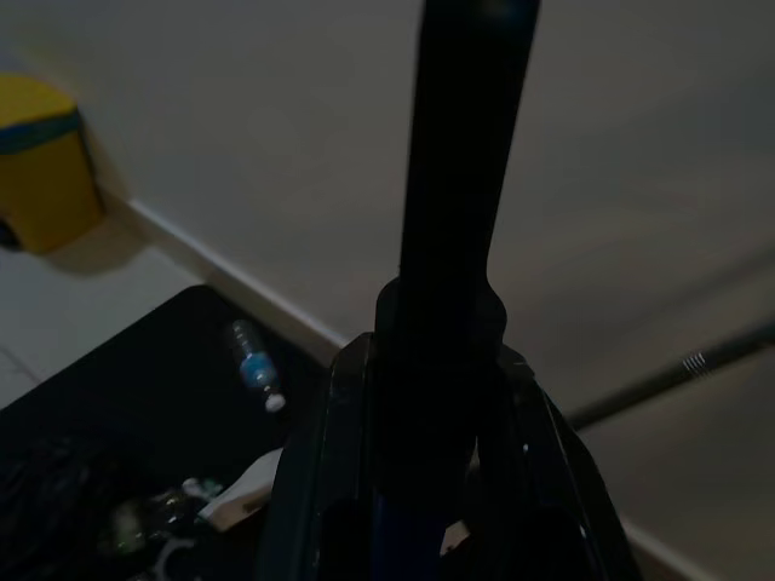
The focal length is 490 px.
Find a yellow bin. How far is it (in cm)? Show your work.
Location: (50, 205)
Opposite edges: (51, 87), (51, 249)
Span in pixels = 249 − 87 = 162 px
True span ≈ 32.5 cm
Distance from the camera = focal length × true span / span in pixels = 490 × 32.5 / 162 = 98.3 cm
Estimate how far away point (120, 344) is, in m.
0.882
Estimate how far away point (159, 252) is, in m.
1.062
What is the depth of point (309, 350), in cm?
90.8
